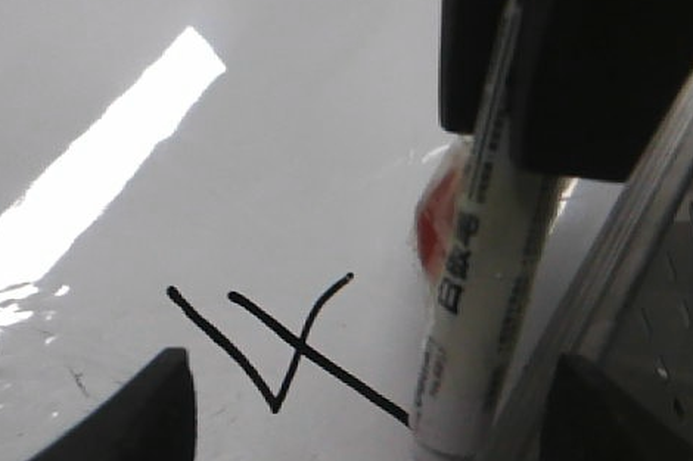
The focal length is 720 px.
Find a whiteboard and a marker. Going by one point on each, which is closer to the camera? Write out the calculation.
Whiteboard: at (168, 77), depth ≈ 25.6 cm
Marker: at (506, 206), depth ≈ 11.8 cm
Depths: 11.8 < 25.6
Closer to the camera: marker
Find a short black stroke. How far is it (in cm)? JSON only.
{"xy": [300, 342], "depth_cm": 22.4}
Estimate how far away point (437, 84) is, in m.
0.276
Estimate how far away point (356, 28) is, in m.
0.281
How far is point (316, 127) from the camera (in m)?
0.258
